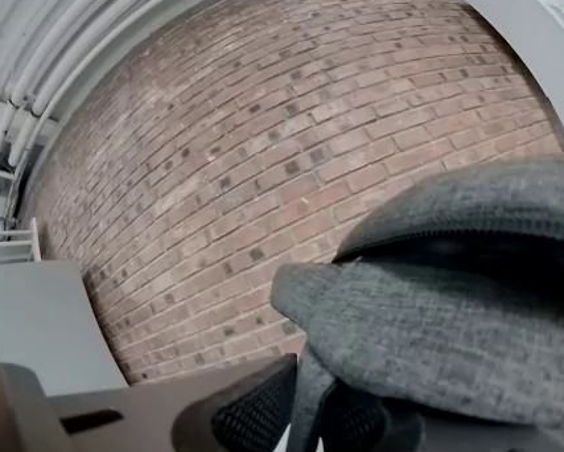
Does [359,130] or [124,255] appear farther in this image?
[124,255]

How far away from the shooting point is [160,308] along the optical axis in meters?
0.635

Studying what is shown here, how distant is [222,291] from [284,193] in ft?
1.139

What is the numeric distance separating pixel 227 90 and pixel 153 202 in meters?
0.465

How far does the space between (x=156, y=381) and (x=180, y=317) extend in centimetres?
38.1

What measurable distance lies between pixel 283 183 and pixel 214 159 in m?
0.242

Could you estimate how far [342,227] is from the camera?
52.4 centimetres

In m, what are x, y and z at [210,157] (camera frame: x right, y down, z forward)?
(-0.229, -0.221, 0.630)

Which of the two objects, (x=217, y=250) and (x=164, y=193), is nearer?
(x=217, y=250)

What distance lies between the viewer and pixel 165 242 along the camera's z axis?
0.644 m

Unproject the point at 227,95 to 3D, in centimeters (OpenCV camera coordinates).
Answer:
(-19.0, -44.9, 64.1)

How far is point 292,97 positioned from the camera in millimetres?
590

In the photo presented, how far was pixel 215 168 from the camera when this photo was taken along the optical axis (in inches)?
24.49

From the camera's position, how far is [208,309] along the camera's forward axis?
1.940 feet

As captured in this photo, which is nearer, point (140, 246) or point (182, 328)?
point (182, 328)

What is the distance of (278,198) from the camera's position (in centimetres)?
57.0

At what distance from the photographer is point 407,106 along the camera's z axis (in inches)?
20.17

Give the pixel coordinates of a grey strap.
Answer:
(303,407)
